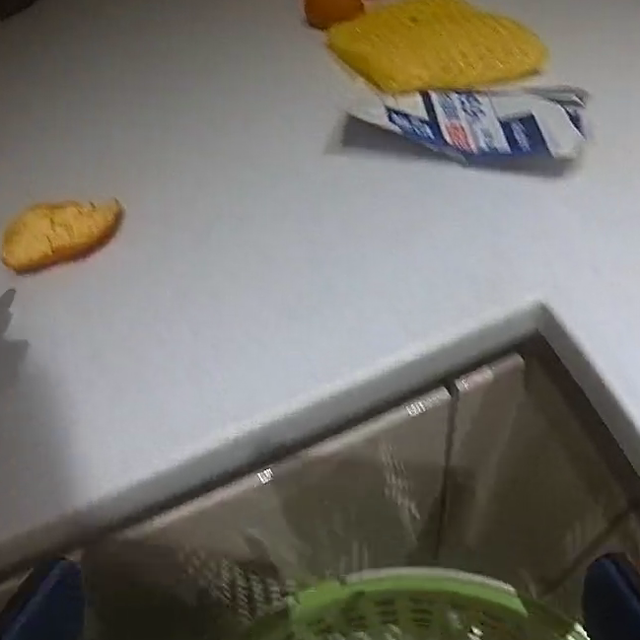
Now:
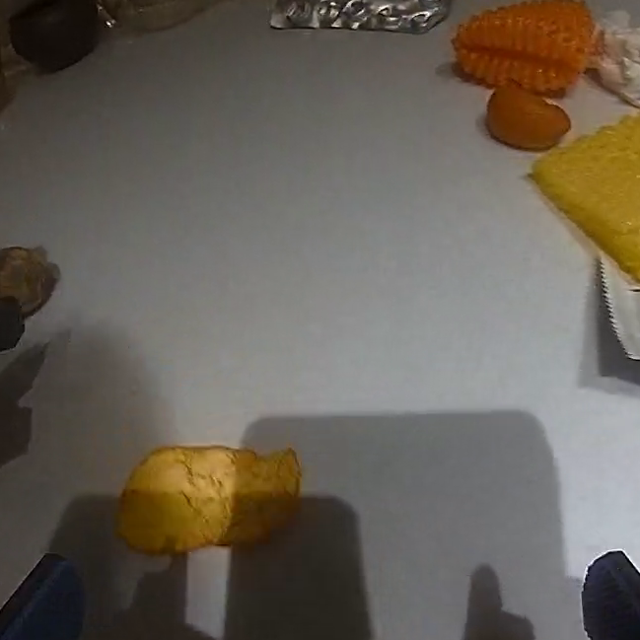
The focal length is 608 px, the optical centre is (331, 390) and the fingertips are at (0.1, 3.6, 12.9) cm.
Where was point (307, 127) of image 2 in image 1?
[179, 33]
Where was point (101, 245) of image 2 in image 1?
[24, 126]
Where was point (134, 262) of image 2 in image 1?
[44, 130]
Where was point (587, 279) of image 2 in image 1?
[349, 95]
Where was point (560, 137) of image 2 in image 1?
[354, 16]
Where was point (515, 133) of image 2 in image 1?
[322, 18]
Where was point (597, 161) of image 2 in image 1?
[372, 24]
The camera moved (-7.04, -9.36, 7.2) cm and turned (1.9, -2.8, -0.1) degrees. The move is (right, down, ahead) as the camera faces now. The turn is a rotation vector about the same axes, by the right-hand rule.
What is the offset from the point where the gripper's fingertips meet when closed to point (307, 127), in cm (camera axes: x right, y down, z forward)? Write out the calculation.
In image 1: (179, 33)
Lens distortion: too large to triangulate
Depth by eye ≈ 28.0 cm
Right of the camera ≈ -1.2 cm
Down from the camera ≈ -13.0 cm
From the fingertips = (right, down, depth) − fingertips = (-1.2, -13.0, 28.0) − (0.1, 3.6, 12.9) = (-1.3, -16.6, 15.1) cm
Would closing now pinch that exact spot? no
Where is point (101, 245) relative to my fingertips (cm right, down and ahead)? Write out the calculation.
In image 1: (24, 126)
Lens distortion: too large to triangulate
Depth by eye ≈ 26.3 cm
Right of the camera ≈ -10.7 cm
Down from the camera ≈ -6.8 cm
From the fingertips = (right, down, depth) − fingertips = (-10.7, -6.8, 26.3) − (0.1, 3.6, 12.9) = (-10.8, -10.4, 13.4) cm
Would closing now pinch that exact spot? no
